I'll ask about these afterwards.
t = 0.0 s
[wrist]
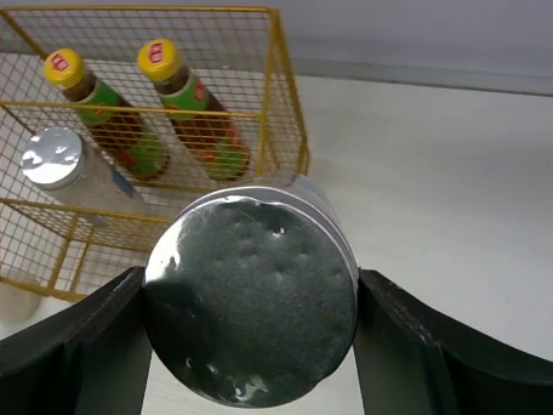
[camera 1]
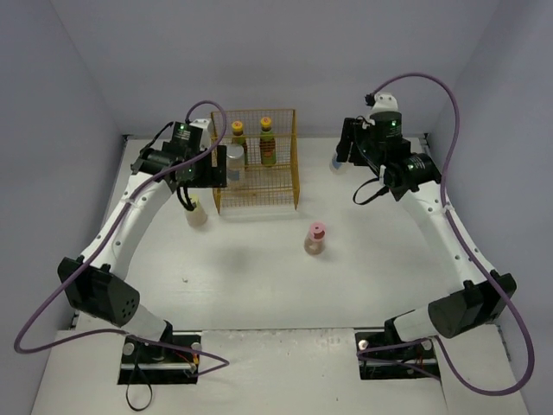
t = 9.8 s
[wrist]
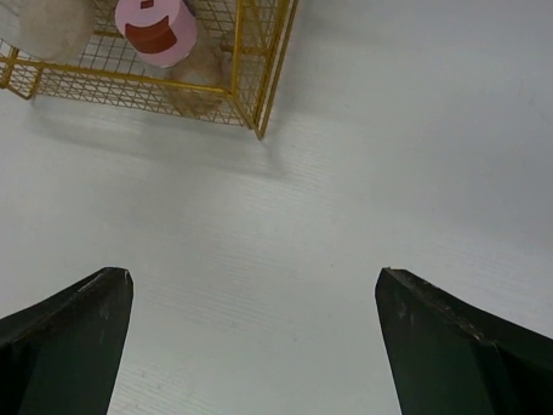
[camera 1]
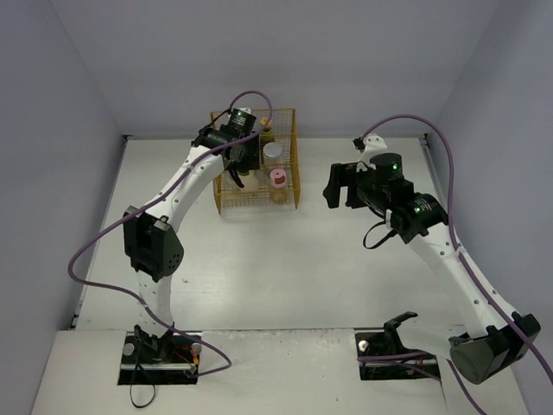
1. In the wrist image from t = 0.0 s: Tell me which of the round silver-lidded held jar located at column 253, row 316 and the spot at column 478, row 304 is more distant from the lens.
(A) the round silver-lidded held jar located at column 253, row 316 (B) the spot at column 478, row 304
B
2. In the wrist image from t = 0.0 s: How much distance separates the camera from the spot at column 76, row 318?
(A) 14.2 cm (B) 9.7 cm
B
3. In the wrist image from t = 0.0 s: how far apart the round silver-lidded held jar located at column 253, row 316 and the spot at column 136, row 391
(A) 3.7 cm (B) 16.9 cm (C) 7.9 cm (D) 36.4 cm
A
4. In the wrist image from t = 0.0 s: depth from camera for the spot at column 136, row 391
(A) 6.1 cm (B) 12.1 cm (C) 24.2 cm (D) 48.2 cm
B
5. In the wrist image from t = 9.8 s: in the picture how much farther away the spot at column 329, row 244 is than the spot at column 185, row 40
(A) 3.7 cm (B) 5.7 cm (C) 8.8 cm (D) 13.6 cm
C
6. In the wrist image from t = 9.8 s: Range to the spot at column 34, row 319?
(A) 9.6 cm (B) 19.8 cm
A
